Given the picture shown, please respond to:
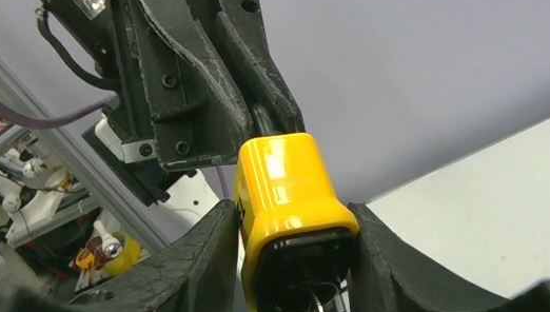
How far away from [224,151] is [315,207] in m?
0.069

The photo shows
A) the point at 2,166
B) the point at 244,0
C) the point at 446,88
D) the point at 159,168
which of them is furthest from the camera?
the point at 2,166

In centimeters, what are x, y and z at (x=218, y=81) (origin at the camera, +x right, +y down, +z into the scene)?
(-1.9, -2.6, 16.0)

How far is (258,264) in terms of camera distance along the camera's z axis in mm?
112

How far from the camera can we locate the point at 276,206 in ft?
0.372

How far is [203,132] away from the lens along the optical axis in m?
0.191

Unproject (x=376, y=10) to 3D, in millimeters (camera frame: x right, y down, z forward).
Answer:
(159, -227, 702)

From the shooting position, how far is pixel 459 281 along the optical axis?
0.267 feet

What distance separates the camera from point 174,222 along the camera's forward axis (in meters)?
0.871

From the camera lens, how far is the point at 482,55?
0.762 metres

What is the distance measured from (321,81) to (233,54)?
0.593 metres

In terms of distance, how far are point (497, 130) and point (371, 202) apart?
11.11 inches

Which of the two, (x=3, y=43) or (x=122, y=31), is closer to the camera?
(x=122, y=31)

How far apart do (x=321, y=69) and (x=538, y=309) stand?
2.397 ft

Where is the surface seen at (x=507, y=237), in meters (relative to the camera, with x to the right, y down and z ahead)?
(0.345, 0.121, 0.657)

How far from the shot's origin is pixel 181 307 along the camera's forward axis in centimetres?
7.3

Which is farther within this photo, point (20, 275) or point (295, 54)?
point (20, 275)

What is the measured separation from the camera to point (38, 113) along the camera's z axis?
0.706 m

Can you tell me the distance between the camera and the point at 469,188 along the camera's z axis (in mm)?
762

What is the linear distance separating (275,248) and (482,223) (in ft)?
2.222

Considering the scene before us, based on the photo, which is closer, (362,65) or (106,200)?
(362,65)

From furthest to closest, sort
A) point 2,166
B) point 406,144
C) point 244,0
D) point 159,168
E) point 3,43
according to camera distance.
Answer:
point 2,166, point 406,144, point 3,43, point 159,168, point 244,0

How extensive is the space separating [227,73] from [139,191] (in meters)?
0.443
